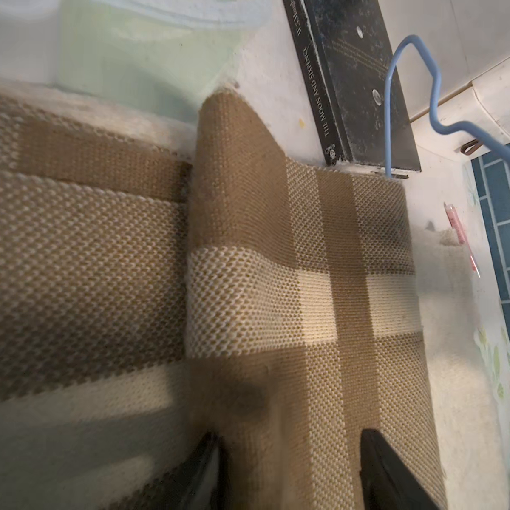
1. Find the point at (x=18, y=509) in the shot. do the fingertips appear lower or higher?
Higher.
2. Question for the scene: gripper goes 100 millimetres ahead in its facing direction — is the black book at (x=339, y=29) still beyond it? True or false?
True.
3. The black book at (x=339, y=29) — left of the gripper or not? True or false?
False.
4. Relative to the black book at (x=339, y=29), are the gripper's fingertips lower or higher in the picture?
Lower.
